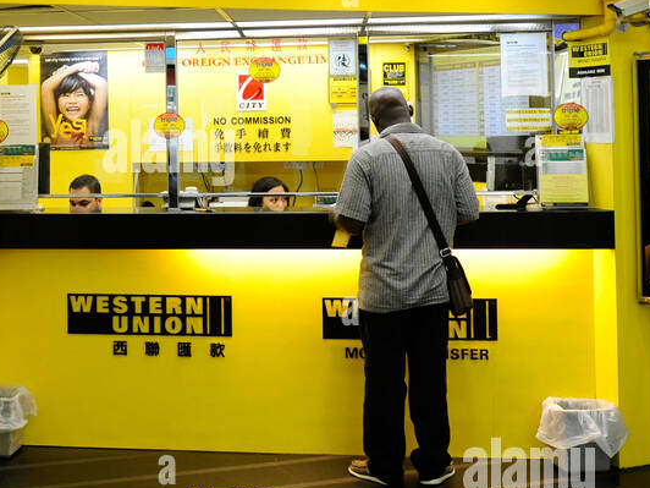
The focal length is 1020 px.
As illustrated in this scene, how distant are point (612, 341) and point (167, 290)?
229 cm

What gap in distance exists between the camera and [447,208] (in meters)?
5.02

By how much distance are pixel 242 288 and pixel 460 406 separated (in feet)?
4.26

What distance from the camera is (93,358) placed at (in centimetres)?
555

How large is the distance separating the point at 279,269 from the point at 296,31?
1737 millimetres

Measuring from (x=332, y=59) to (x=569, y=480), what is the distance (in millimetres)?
2823

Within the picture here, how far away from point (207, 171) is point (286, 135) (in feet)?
2.12

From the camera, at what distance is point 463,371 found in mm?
5574

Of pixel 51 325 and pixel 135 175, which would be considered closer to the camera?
pixel 51 325

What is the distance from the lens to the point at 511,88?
588 centimetres

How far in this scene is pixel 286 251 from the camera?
551 centimetres

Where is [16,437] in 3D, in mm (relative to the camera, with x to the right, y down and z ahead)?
(-1648, 1039, 5328)

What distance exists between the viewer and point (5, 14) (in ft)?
17.9

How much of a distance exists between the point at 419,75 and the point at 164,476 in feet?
11.9

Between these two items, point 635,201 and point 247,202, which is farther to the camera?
point 247,202

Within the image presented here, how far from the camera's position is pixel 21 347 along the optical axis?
18.2ft

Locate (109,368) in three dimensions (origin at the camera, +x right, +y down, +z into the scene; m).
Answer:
(-1.19, 0.69, 5.56)

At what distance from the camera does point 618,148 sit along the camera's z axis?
5418 mm

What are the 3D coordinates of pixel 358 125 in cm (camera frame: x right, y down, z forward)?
(19, -72, 625)

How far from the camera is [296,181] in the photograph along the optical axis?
7.37 m
